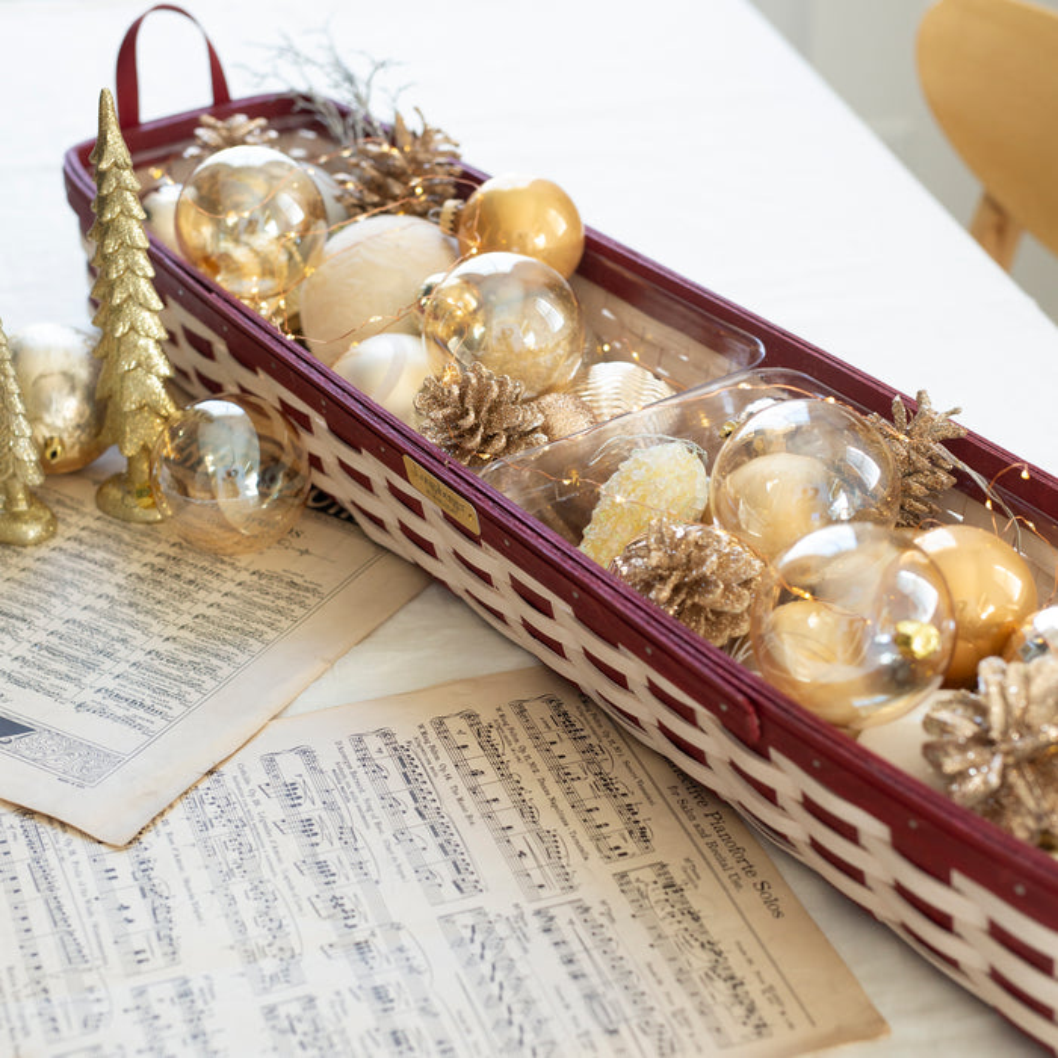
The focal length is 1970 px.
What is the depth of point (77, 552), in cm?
95.1
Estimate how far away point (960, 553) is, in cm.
79.1
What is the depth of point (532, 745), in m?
0.84
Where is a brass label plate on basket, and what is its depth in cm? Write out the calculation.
Position in the image: (442, 496)
Edges: (404, 461), (479, 529)
Apparent span = √((479 − 404)² + (529 − 461)²) = 101 px
Actual span ≈ 4.3 cm
Distance = focal length × actual span / apparent span = 1970 × 4.3 / 101 = 83.9 cm
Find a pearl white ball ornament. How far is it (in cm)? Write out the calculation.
Position in the image: (371, 281)
Edges: (306, 340), (434, 224)
Apparent span = √((434 − 306)² + (340 − 224)²) = 173 px
Actual span ≈ 8.8 cm
Distance = focal length × actual span / apparent span = 1970 × 8.8 / 173 = 100.2 cm
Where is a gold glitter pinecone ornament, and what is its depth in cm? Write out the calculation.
Position in the image: (694, 576)
Edges: (631, 543), (748, 605)
Apparent span = √((748 − 631)² + (605 − 543)²) = 132 px
Actual span ≈ 5.3 cm
Distance = focal length × actual span / apparent span = 1970 × 5.3 / 132 = 79.1 cm
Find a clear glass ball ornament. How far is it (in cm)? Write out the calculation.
Position in the image: (801, 473)
Edges: (711, 491), (892, 457)
Apparent span = √((892 − 711)² + (491 − 457)²) = 184 px
Actual span ≈ 7.7 cm
Distance = focal length × actual span / apparent span = 1970 × 7.7 / 184 = 82.4 cm
